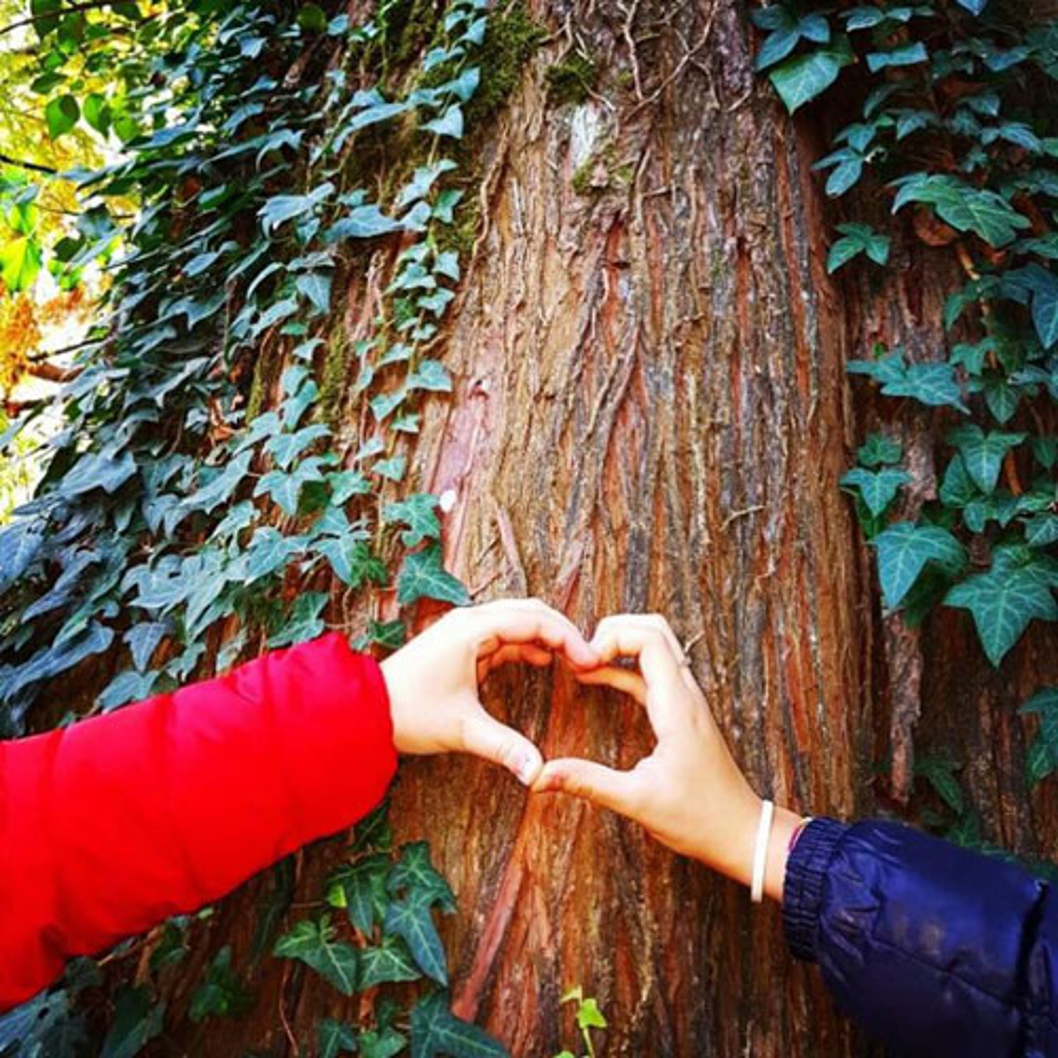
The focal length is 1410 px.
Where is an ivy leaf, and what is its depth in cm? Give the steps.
Position in the image: (963, 206)
Opposite edges: (896, 180), (1027, 227)
Size in the image = √((1027 − 896)² + (227 − 180)²) = 139 px
Physical size ≈ 8.8 cm
Depth = focal length × physical size / size in the image = 1410 × 8.8 / 139 = 89.3 cm
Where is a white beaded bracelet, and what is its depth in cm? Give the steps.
Position in the image: (760, 851)
Opposite edges: (754, 902), (769, 800)
Size in the image = √((769 − 754)² + (902 − 800)²) = 103 px
Physical size ≈ 5.3 cm
Depth = focal length × physical size / size in the image = 1410 × 5.3 / 103 = 72.6 cm
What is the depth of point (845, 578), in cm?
87.6
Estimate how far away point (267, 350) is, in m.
0.967
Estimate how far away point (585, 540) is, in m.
0.806
